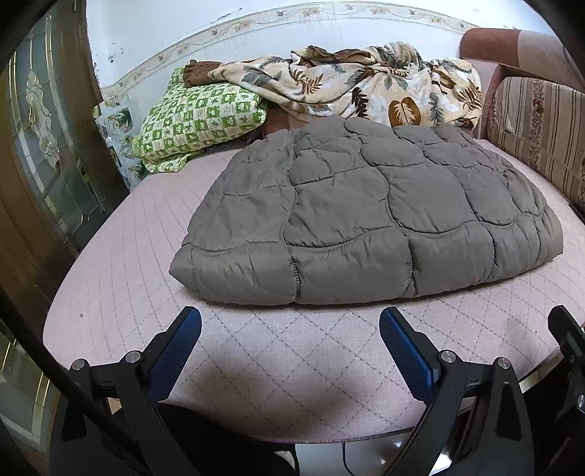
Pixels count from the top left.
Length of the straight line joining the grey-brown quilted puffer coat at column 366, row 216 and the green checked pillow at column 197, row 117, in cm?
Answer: approximately 64.6 centimetres
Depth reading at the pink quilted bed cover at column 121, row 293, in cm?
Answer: approximately 28.3 centimetres
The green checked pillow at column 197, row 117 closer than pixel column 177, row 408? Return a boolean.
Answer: false
